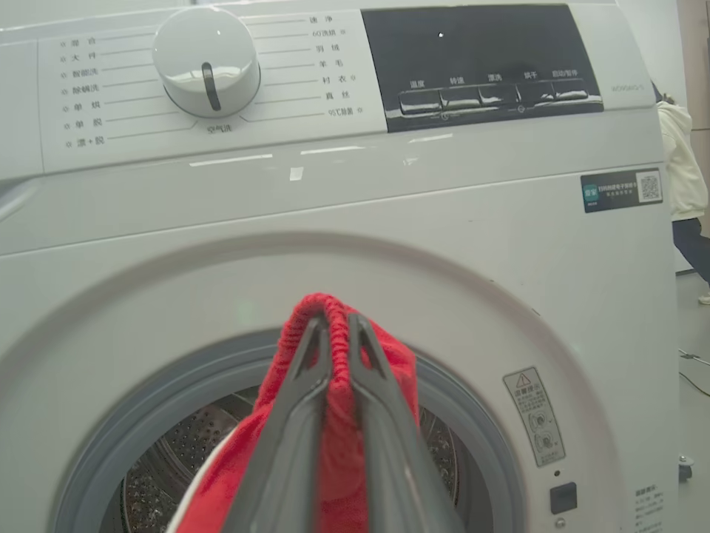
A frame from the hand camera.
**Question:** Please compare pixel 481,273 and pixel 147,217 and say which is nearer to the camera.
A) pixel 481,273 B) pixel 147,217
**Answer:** B)

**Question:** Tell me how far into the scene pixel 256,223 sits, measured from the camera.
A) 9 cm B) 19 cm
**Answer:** B)

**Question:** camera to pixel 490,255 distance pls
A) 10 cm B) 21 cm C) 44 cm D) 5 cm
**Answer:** B)

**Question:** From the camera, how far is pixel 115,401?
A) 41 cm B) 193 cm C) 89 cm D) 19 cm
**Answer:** D)

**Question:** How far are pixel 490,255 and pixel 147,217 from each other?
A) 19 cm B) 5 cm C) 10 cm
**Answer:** A)

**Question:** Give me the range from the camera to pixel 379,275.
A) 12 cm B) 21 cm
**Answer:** B)

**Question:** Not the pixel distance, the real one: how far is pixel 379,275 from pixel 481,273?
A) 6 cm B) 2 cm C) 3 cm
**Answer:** A)

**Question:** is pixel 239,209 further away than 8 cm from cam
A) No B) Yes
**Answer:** B)

